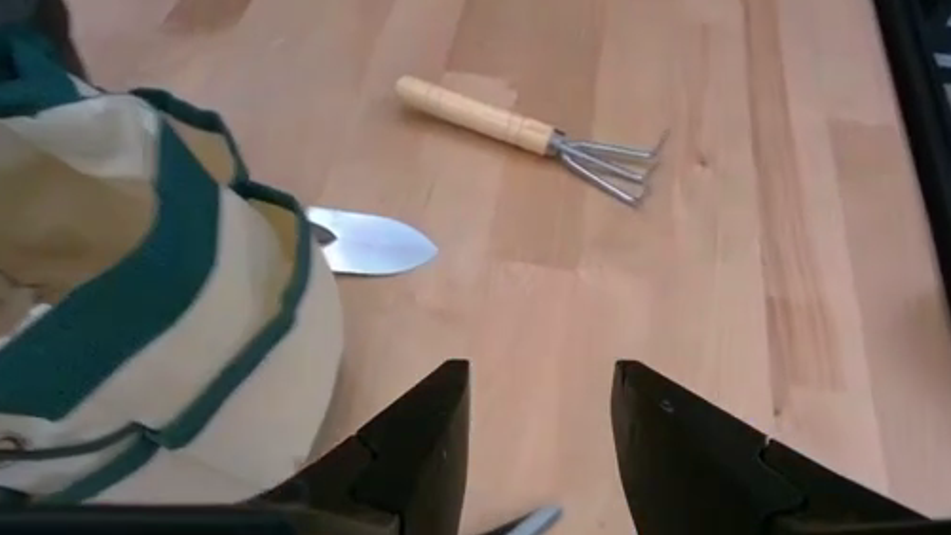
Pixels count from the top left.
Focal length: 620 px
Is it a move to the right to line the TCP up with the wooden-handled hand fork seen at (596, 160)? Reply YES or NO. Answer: YES
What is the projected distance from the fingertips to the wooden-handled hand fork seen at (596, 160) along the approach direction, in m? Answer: 0.255 meters
